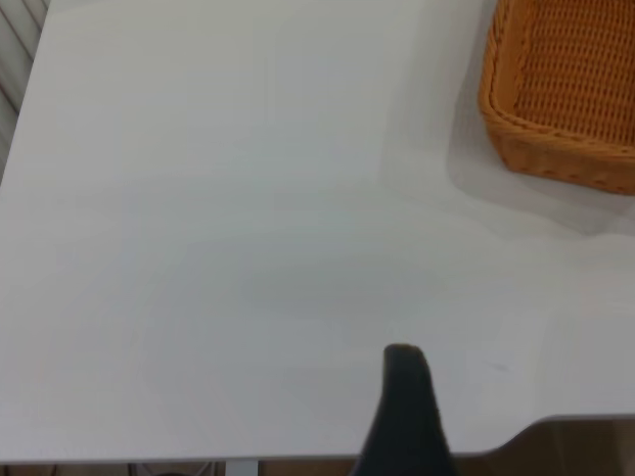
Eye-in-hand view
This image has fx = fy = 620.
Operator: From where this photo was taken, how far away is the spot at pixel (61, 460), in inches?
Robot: Approximately 17.9 inches.
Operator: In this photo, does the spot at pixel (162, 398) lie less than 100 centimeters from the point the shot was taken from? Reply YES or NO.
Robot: YES.
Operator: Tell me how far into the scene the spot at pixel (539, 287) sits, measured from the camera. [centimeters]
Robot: Approximately 50.5 centimeters.
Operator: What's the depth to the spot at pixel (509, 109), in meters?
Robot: Approximately 0.545 meters.
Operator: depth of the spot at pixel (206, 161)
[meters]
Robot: Approximately 0.571 meters.
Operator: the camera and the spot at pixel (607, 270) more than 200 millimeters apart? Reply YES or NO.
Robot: YES.
